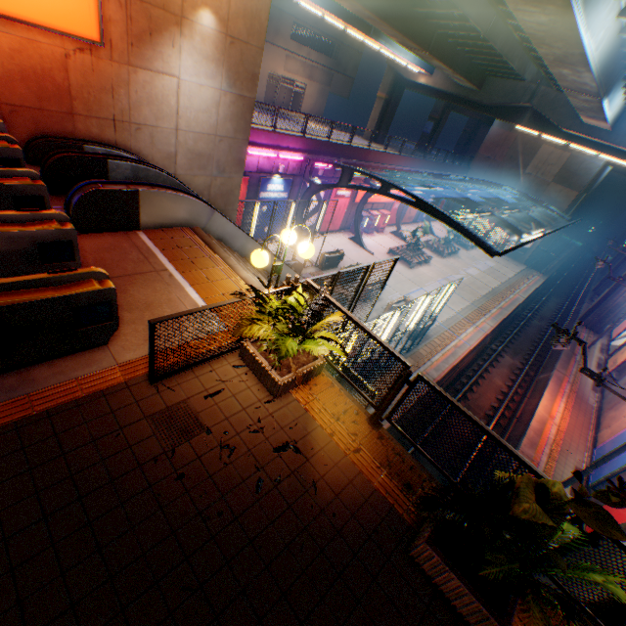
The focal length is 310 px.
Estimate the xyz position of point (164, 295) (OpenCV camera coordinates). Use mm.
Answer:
(-2891, -334, 6105)

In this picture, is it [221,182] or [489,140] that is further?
[489,140]

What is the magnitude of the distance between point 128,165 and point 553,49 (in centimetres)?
1609

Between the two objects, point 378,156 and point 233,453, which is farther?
point 378,156

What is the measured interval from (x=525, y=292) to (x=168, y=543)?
120 feet

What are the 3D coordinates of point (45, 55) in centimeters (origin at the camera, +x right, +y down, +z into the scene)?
(-672, -648, 787)

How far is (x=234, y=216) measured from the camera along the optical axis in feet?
48.4

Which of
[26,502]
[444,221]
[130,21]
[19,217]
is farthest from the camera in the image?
[444,221]

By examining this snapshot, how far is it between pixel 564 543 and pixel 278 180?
21060 millimetres

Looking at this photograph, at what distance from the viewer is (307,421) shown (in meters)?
4.85

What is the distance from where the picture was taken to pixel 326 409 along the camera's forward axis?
16.8ft

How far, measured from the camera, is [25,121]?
27.3 ft

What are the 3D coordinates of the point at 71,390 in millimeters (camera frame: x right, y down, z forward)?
(-3184, 1027, 4133)

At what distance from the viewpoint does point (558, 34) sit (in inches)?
420

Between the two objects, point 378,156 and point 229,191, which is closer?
point 229,191

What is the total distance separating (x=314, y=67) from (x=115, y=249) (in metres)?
45.5

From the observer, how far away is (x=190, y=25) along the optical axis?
30.9 feet

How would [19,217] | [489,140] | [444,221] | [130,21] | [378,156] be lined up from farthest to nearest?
[489,140], [378,156], [444,221], [130,21], [19,217]

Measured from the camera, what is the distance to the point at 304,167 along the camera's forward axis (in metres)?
21.5

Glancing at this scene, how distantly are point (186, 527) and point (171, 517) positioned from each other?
193 millimetres

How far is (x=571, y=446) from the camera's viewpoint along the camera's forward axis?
15625 millimetres

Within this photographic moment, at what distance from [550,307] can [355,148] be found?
27.3 meters

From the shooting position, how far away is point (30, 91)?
26.5 feet
